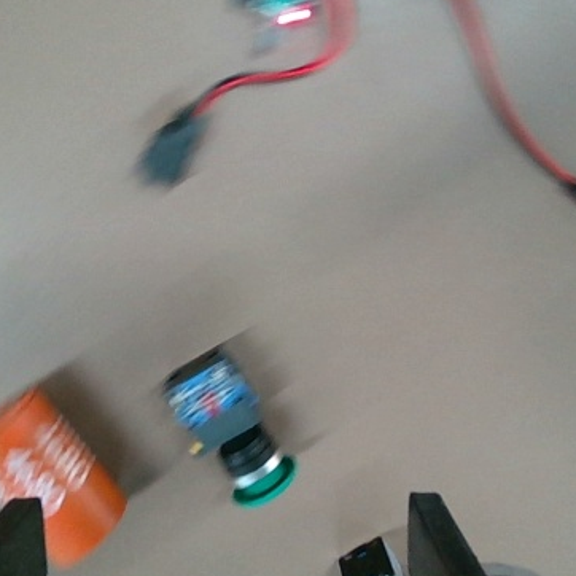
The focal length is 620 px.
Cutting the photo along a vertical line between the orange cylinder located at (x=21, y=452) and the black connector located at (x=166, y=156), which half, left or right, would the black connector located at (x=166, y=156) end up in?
Right
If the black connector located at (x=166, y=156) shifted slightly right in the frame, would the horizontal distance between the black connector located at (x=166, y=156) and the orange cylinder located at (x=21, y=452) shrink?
No
